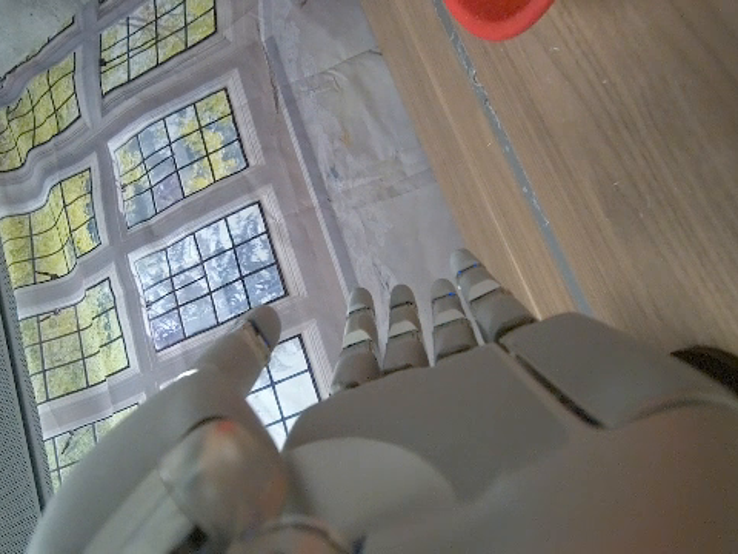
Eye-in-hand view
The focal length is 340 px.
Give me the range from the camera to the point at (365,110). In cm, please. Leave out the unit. 61.2
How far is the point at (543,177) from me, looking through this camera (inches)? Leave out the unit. 10.9
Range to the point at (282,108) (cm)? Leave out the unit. 62.2
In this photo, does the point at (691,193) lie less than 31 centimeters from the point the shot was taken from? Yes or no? yes
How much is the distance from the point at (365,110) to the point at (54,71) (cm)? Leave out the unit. 72.9
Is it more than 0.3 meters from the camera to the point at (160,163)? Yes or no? yes
